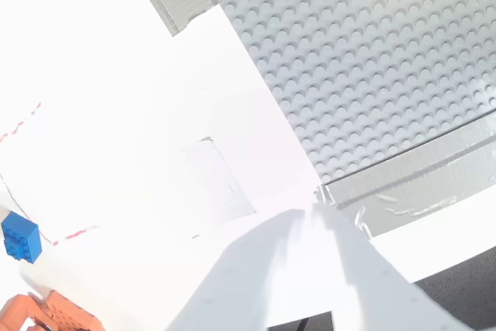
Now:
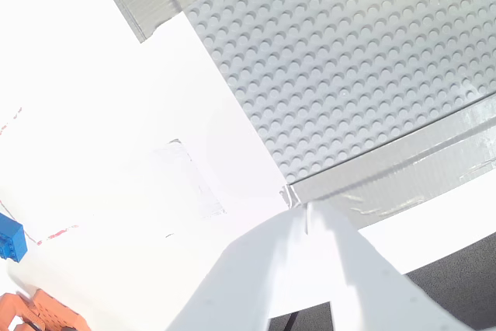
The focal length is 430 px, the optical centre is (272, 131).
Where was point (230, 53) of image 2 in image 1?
[269, 48]
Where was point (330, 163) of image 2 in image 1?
[366, 163]
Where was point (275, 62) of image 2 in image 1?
[315, 59]
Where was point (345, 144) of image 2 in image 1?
[382, 144]
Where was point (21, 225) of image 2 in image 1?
[36, 225]
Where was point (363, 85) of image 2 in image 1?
[403, 84]
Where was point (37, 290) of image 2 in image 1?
[51, 291]
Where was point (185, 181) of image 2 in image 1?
[216, 181]
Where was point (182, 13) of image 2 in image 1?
[219, 6]
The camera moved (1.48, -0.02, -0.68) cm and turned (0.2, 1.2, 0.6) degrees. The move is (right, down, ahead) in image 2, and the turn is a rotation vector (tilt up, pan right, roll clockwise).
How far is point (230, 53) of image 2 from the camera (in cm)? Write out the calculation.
In image 1: (269, 48)
Lens distortion: small
Corrected for the turn = (269, 48) rotated by (-0.2, -1.2, -0.6) degrees = (259, 50)
Disparity in x = 259 - 230 = 29 px
Pixels from centre = 259 - 272 = -13 px
Depth = (focal length * move right - pixels from centre * move ahead) / disparity = (430 * 1.48 - (-13) * (-0.68)) / 29 = (636.4 - 8.84) / 29 = 627.56 / 29 = 21.6 cm
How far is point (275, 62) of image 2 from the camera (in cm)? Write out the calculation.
In image 1: (315, 59)
Lens distortion: small
Corrected for the turn = (315, 59) rotated by (-0.2, -1.2, -0.6) degrees = (305, 60)
Disparity in x = 305 - 275 = 30 px
Pixels from centre = 305 - 272 = 33 px
Depth = (focal length * move right - pixels from centre * move ahead) / disparity = (430 * 1.48 - 33 * (-0.68)) / 30 = (636.4 - (-22.44)) / 30 = 658.84 / 30 = 22.0 cm
